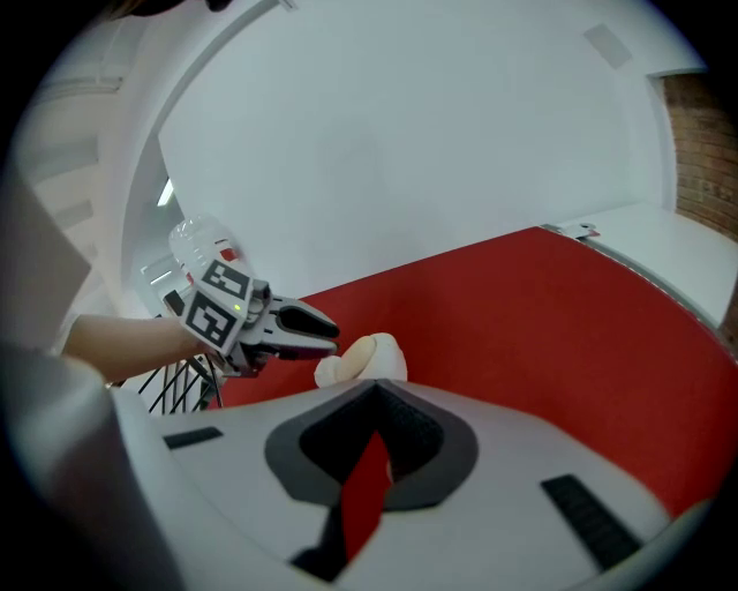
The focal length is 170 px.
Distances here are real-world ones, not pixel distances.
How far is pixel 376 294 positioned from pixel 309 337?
0.352 m

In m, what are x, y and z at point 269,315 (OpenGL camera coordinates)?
(-0.129, -0.029, -0.203)

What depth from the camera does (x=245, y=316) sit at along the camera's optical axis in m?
0.154

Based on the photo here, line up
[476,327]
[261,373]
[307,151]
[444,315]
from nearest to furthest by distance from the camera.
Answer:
1. [476,327]
2. [444,315]
3. [261,373]
4. [307,151]

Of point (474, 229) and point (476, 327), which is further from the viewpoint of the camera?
point (474, 229)

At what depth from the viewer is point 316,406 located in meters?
0.069

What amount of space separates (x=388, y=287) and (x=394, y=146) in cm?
46.2

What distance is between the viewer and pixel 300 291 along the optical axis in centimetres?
77.2

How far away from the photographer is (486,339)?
0.837ft

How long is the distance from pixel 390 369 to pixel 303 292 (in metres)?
0.655

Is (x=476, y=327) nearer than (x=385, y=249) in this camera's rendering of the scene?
Yes

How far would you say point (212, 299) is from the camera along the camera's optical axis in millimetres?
139

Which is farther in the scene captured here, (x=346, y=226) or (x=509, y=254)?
(x=346, y=226)

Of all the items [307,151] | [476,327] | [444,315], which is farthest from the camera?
[307,151]

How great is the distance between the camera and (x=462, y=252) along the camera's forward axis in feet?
1.814

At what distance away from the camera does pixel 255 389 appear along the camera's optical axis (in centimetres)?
36.6

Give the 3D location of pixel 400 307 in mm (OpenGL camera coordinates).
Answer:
(75, -37, -436)

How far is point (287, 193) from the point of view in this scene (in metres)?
0.561

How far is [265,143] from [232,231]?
1.346ft

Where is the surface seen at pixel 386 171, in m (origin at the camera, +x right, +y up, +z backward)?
(0.052, 0.396, -0.500)

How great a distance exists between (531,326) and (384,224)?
0.515 meters

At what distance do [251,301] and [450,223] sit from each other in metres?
0.616

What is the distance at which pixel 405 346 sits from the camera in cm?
32.2
